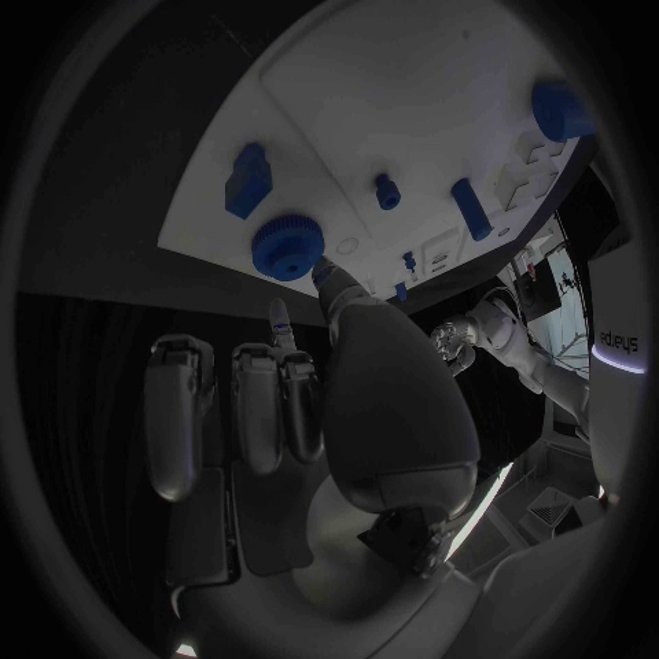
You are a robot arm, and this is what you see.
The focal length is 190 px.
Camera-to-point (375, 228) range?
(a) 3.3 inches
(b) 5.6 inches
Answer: b
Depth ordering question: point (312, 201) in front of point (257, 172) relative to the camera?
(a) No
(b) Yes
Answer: a
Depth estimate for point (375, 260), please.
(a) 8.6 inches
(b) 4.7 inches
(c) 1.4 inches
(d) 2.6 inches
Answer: a
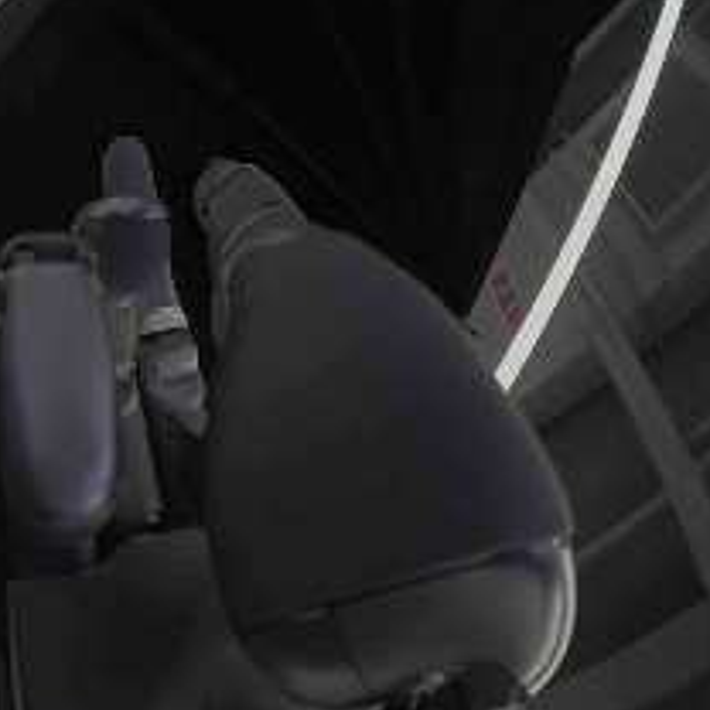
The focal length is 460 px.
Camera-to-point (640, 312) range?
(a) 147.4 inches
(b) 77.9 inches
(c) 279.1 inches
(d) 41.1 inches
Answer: b
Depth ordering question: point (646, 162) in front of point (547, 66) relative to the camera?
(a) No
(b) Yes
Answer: a
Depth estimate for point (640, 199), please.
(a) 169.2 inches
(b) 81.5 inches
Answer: b
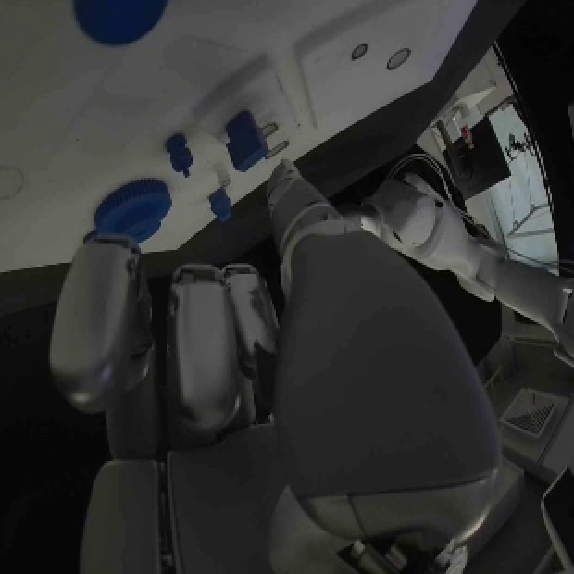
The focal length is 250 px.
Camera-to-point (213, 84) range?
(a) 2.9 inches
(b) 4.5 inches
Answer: b
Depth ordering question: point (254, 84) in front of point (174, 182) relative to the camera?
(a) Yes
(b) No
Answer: a
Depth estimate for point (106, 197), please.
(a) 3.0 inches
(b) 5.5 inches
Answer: b
